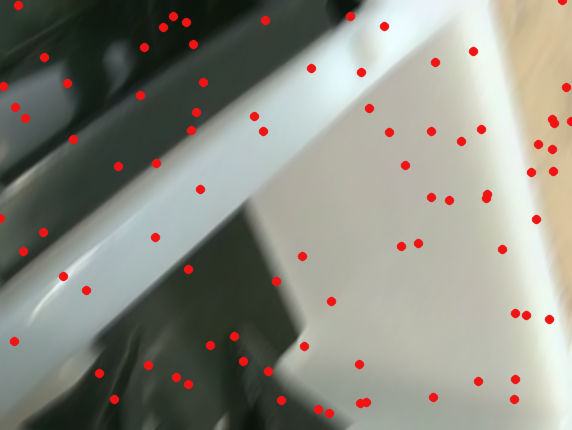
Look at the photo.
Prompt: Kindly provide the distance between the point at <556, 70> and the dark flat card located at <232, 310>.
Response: 203 millimetres.

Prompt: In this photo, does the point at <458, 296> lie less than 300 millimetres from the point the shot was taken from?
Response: Yes.

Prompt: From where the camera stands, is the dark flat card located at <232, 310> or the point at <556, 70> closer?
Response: The dark flat card located at <232, 310>.

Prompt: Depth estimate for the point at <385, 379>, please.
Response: 193 millimetres.

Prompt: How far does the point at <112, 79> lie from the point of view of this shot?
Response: 97 millimetres.

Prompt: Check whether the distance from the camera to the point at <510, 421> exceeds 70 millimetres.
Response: Yes.

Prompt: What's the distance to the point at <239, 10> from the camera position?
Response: 104 millimetres.

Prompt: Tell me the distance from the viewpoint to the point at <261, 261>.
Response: 198 millimetres.

